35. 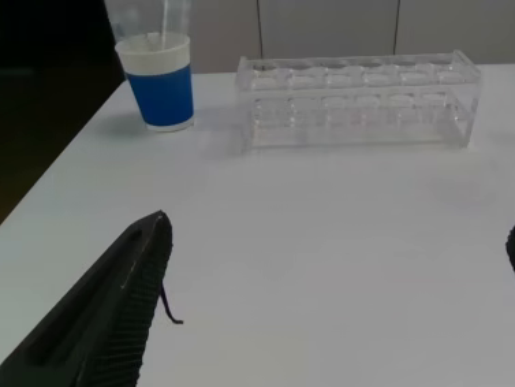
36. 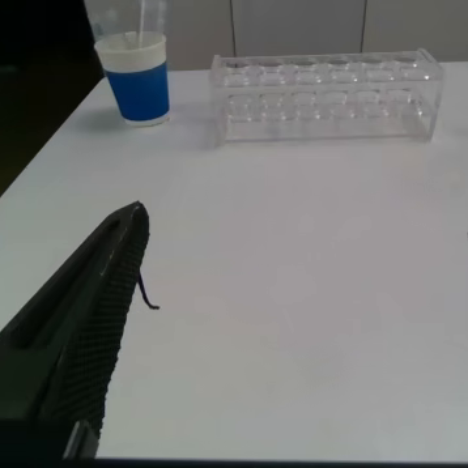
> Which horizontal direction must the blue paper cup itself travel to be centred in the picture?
right
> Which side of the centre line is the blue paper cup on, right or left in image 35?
left
